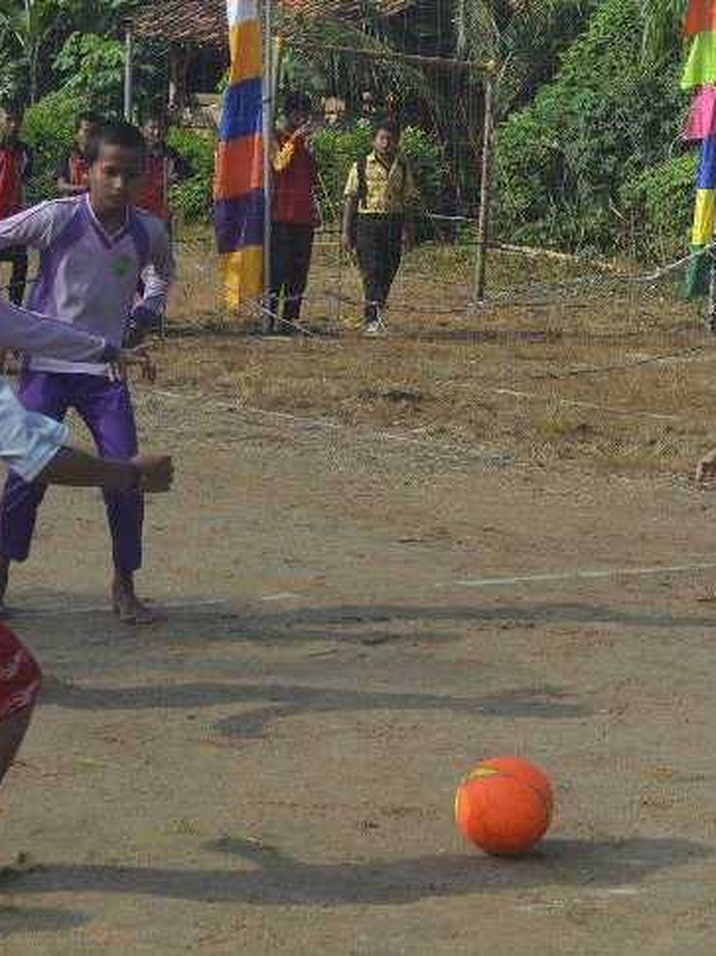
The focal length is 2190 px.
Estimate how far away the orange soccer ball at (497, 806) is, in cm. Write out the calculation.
Edge pixels: (453, 806), (554, 806)
True span ≈ 25.8 cm
Apparent span = 554 − 453 = 101 px
Depth = focal length × true span ÷ apparent span = 2190 × 25.8 ÷ 101 = 559.4 cm
